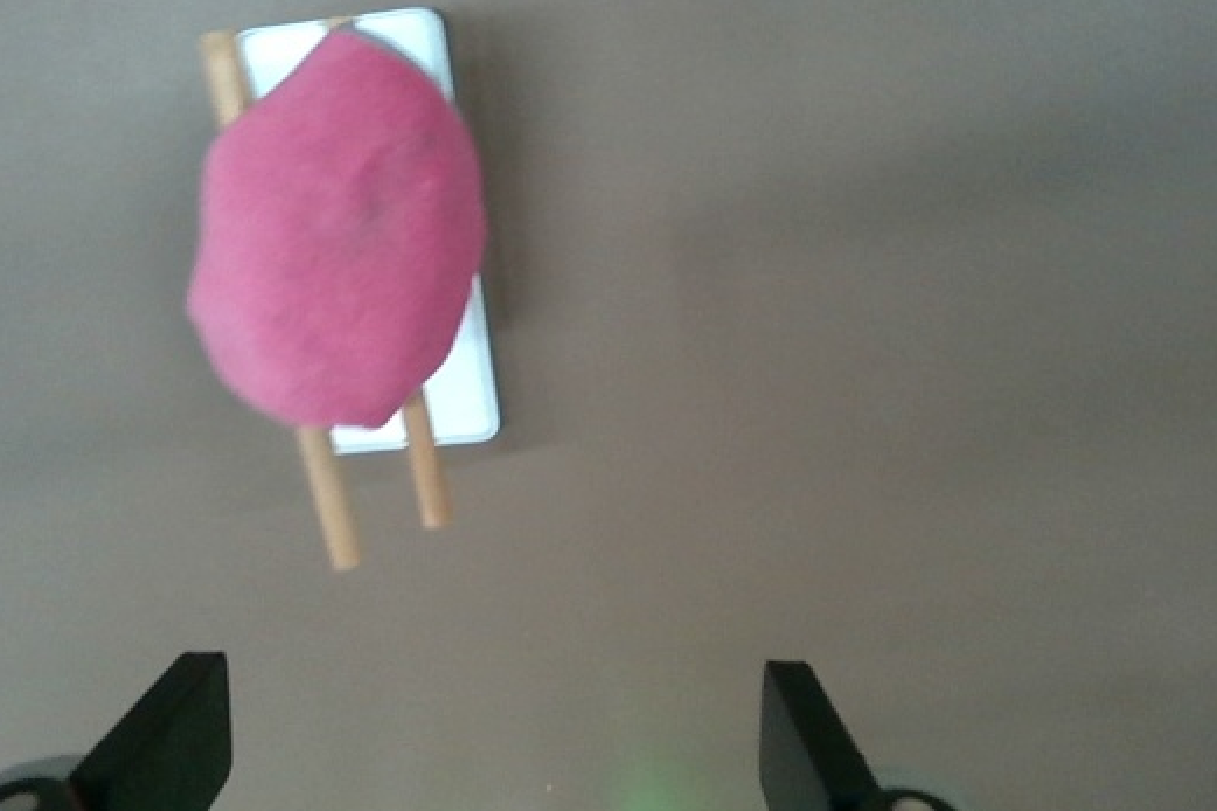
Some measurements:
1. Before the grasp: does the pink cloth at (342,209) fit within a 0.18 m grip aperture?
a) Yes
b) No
a
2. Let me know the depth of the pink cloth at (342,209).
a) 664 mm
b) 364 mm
b
